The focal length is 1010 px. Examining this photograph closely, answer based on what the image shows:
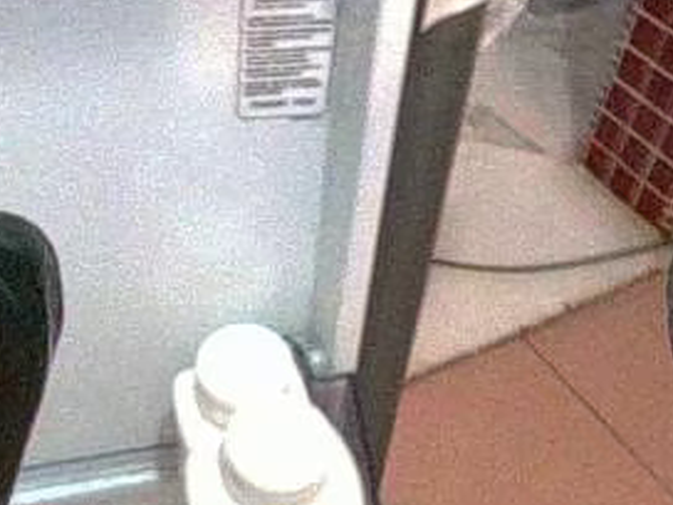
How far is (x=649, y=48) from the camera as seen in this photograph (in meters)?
1.115

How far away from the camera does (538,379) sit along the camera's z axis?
1021mm

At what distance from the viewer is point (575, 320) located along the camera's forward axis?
1070mm

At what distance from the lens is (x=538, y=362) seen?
1034 millimetres

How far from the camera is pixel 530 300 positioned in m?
1.086

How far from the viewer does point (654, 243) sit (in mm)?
1159

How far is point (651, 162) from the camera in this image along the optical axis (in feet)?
3.824

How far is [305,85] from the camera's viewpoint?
14.31 inches

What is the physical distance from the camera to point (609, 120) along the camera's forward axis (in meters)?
1.200
